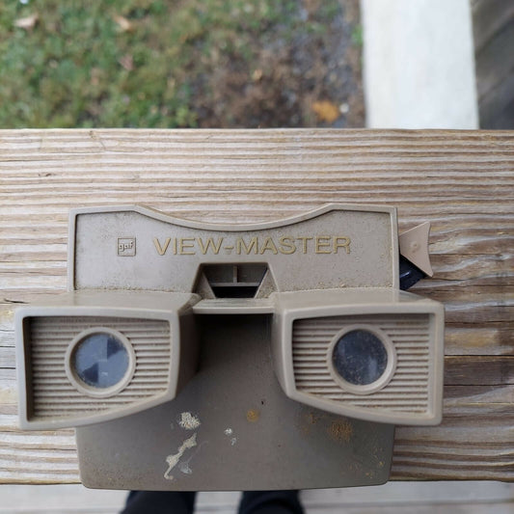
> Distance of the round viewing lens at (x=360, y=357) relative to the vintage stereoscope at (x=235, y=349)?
That's roughly 4.8 cm.
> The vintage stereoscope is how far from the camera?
Maybe 25.3 cm.
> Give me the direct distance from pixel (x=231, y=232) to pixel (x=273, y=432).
About 6.5 cm apart.
